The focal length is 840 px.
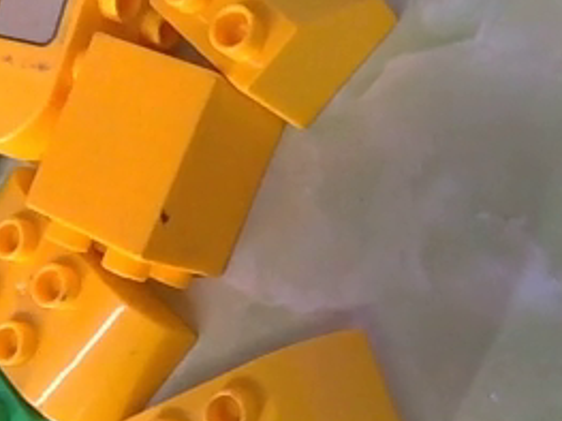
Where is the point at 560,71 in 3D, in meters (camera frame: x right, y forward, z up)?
(0.055, 0.162, 0.027)

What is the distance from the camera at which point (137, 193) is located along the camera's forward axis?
0.526 ft

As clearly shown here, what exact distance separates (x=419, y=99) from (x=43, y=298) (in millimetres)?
89

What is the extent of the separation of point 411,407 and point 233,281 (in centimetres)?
4.8

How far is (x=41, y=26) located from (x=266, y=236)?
2.54 inches

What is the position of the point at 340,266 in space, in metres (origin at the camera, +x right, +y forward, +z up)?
(0.013, 0.174, -0.012)

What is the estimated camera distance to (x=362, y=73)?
180mm

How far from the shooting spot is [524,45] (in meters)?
0.166

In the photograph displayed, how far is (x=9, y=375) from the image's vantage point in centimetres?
18.1

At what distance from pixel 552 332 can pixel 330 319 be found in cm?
4.5

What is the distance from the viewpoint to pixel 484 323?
0.160 meters

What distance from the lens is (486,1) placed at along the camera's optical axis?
17.1cm

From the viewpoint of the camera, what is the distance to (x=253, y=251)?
184 millimetres

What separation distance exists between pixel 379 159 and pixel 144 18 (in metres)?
0.062

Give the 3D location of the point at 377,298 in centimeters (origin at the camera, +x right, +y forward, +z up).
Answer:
(2.0, 17.0, -1.8)

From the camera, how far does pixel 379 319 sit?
169mm

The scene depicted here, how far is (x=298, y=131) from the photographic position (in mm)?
184

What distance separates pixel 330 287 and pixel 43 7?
0.084 m
